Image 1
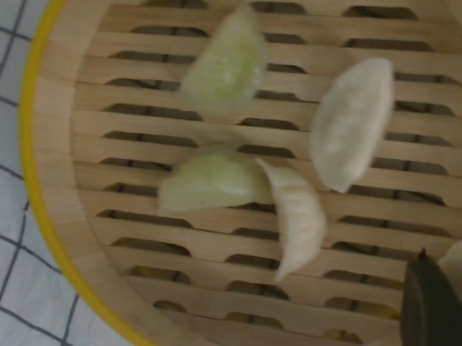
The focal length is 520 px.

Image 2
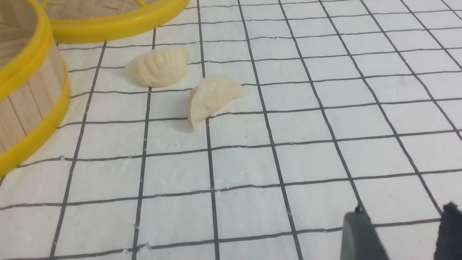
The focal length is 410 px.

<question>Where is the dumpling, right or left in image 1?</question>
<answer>Right.</answer>
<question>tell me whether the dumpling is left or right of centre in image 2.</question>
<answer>Left.</answer>
